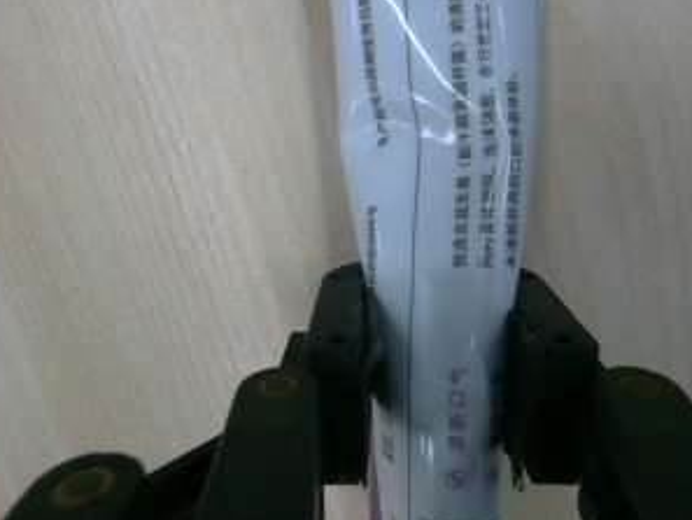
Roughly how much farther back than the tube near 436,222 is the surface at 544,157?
2.8 cm.
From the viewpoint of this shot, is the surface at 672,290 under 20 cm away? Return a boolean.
True
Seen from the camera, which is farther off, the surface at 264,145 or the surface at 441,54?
The surface at 264,145.
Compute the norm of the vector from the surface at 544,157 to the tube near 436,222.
4.2 cm.
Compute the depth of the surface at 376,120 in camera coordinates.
7.7 cm.
